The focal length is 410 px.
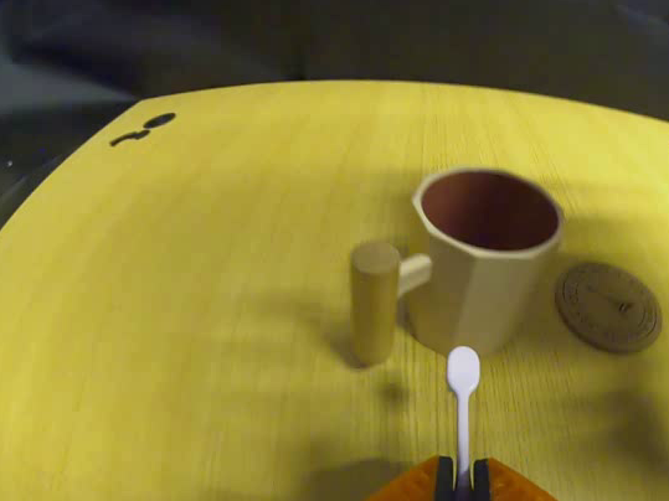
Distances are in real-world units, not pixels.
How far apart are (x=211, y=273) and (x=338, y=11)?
0.431m

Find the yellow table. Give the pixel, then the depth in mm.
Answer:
[171,332], 260 mm

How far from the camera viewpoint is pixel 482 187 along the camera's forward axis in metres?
0.206

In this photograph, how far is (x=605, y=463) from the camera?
14.9 centimetres

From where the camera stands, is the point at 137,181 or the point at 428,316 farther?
the point at 137,181

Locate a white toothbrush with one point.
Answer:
[462,401]

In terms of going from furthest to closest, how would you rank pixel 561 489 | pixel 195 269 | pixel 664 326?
1. pixel 195 269
2. pixel 664 326
3. pixel 561 489

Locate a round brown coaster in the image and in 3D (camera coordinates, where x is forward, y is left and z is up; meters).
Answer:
(608,306), at (0.229, -0.191, -0.043)

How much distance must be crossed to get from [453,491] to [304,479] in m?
0.107

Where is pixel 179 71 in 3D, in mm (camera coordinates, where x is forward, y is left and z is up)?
(570, 287, 334)

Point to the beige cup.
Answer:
(488,258)

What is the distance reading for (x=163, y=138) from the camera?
0.492 m

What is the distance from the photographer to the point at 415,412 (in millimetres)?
199

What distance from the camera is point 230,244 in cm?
31.9

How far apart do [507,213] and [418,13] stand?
0.425 metres

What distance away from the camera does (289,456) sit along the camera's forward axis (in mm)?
189

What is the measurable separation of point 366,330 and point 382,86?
482 millimetres

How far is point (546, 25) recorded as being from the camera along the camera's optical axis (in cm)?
41.9

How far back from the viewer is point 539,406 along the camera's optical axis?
0.184 metres

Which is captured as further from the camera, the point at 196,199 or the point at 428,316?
the point at 196,199

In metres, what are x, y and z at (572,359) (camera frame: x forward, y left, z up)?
(0.204, -0.145, -0.077)
